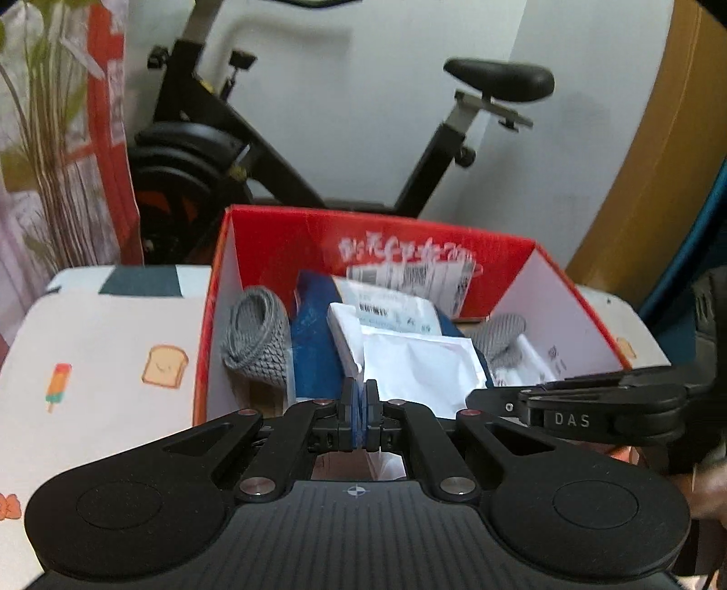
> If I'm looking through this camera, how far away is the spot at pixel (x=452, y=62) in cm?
55.8 centimeters
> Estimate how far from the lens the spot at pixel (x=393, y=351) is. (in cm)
19.1 centimeters
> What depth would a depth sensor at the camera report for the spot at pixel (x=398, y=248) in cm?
29.4 centimeters
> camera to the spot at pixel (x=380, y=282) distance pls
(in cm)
31.5 centimeters
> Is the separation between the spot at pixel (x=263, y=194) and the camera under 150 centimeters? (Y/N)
Y
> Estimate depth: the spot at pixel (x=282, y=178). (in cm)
68.9 centimeters
